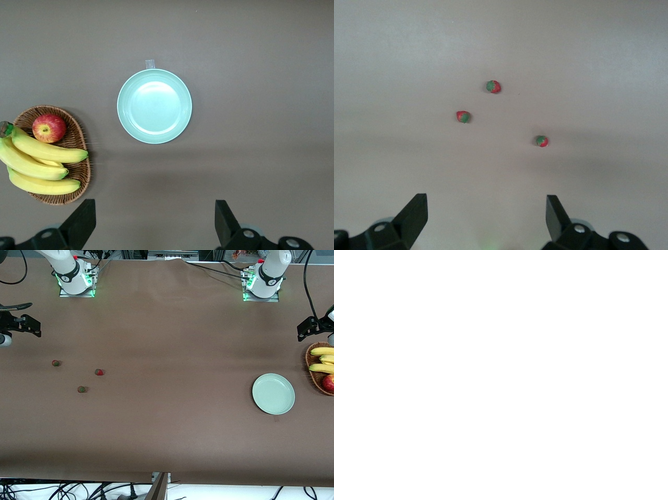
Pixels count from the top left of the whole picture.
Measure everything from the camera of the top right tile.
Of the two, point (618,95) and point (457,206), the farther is point (457,206).
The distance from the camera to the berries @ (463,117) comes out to 53.4 cm.
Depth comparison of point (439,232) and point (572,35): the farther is point (439,232).
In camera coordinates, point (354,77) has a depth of 54.3 cm.
